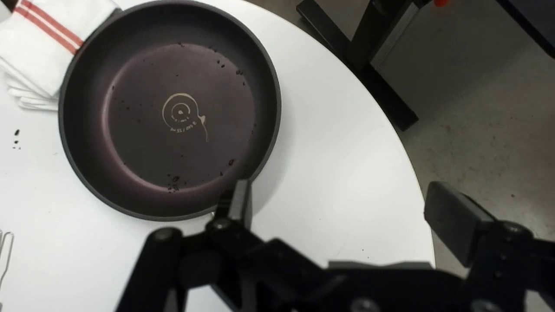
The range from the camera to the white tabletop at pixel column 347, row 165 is 49cm.
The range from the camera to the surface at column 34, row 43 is 48cm.
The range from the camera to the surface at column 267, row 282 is 9cm.
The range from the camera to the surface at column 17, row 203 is 50cm.
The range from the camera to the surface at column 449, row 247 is 14cm.
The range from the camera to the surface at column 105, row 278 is 48cm.
